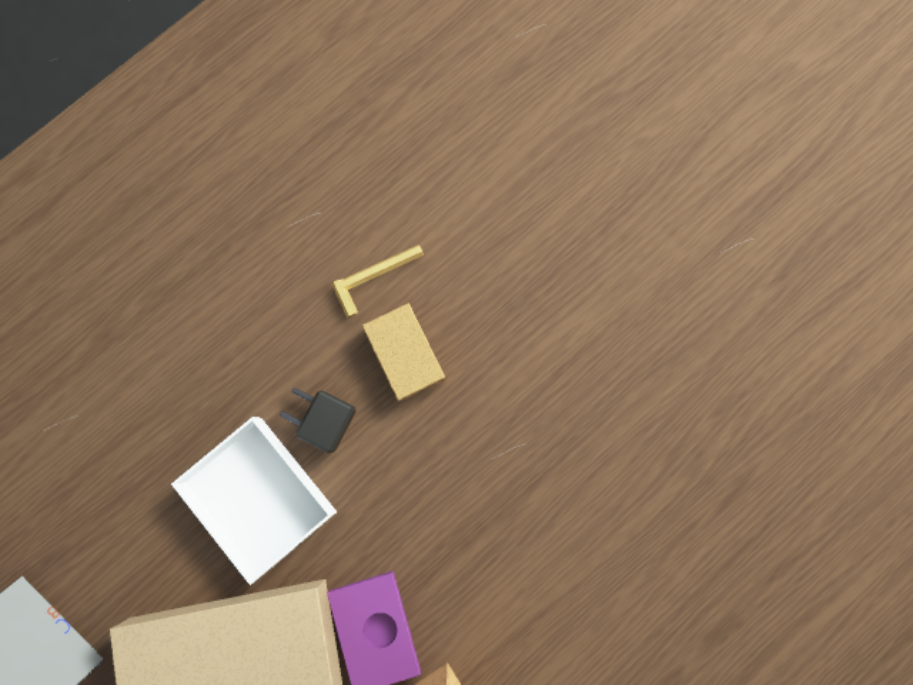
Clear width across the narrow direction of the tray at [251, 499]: 69 mm
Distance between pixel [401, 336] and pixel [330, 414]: 76 mm
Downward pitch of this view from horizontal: 82 deg
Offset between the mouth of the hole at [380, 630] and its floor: 8 mm
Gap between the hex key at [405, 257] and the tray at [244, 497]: 97 mm
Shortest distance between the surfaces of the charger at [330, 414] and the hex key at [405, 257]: 57 mm
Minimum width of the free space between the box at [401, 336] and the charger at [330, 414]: 31 mm
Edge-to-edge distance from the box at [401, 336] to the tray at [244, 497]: 86 mm
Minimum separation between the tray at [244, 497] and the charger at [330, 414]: 13 mm
